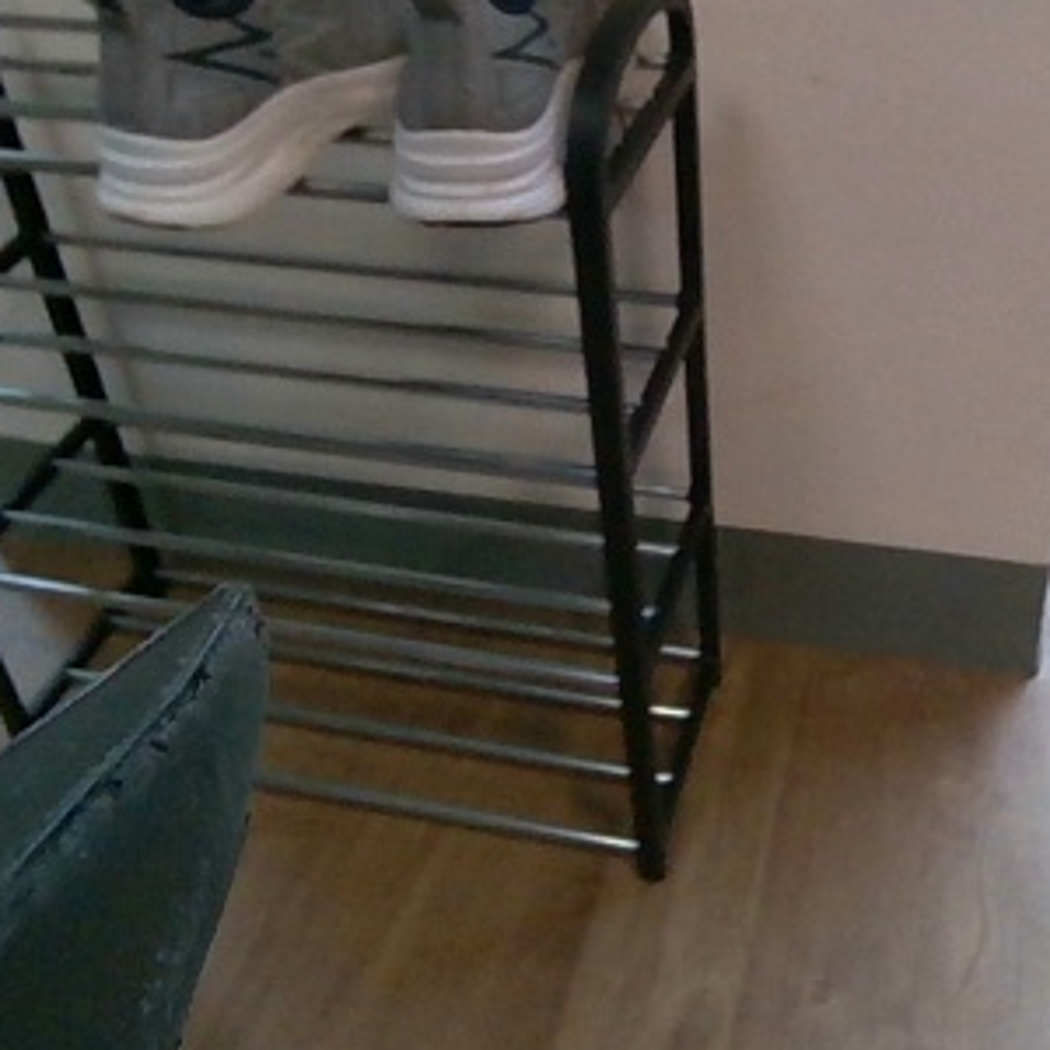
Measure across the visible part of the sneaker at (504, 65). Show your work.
True span: about 6.6 cm
Endpoints: (413, 41), (571, 84)
Span in pixels = sqrt((571 - 413)^2 + (84 - 41)^2) = 164 px
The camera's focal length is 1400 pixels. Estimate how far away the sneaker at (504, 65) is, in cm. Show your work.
Distance from the camera = focal length * true span / span in pixels = 1400 * 6.6 / 164 = 56.3 cm
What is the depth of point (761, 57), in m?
0.702
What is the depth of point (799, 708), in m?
0.953
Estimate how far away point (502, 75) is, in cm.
56.0
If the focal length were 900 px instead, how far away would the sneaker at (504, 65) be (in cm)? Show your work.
Distance from the camera = focal length * true span / span in pixels = 900 * 6.6 / 164 = 36.2 cm
